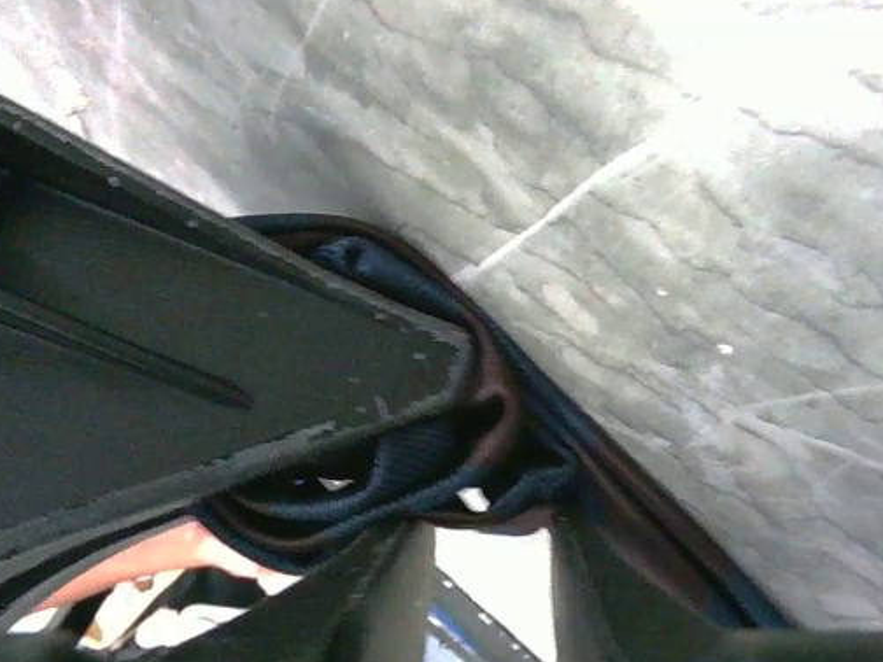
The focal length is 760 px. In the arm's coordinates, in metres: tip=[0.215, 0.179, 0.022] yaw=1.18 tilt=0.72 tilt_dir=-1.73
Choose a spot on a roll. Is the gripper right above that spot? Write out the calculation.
Roll: at (395, 468)
Where the gripper would land: (538, 457)
Offset right in the picture ~ -0.008 m
Offset up in the picture ~ 0.027 m
Picture right, in the arm's axes = (cos(yaw), sin(yaw)) = (cos(1.18), sin(1.18)) = (0.381, 0.925)
Picture up, in the arm's axes = (-sin(yaw), cos(yaw)) = (-0.925, 0.381)
Move = offset right * picture right + offset up * picture up = -0.008 * (0.381, 0.925) + 0.027 * (-0.925, 0.381) = (-0.028, 0.003) m
New position = tip + move = (0.215, 0.179) + (-0.028, 0.003) = (0.187, 0.182) m
Length of the move = sqrt((-0.028)**2 + 0.003**2) = 0.028 m
Lined up (within 0.02 m)? 0.028 >= 0.02, so no
